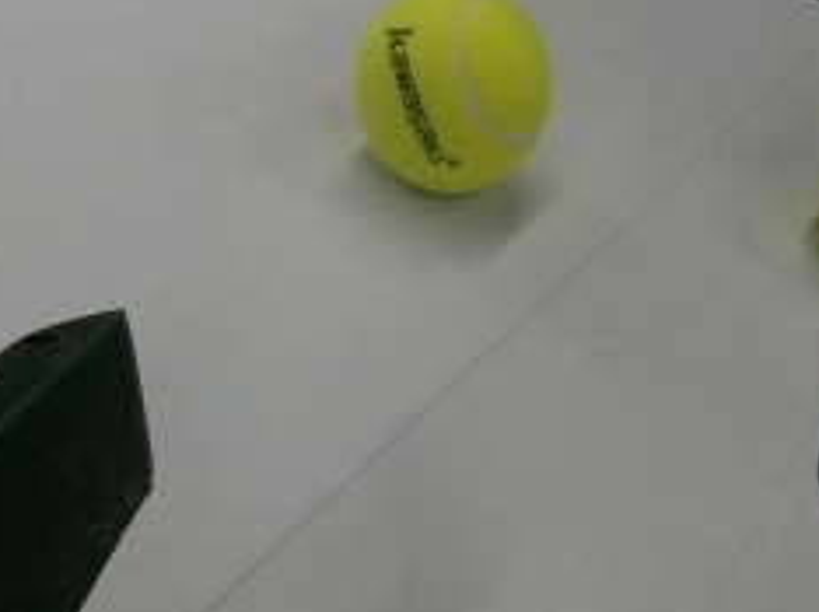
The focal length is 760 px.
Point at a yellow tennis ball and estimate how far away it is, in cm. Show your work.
Pixel: (456, 64)
Edges: (358, 92), (547, 92)
Span in pixels = 547 − 358 = 189 px
Physical span ≈ 6.0 cm
Depth = focal length × physical span ÷ span in pixels = 760 × 6.0 ÷ 189 = 24.1 cm
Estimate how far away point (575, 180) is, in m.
0.293
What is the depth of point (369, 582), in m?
0.181
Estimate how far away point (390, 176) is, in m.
0.273
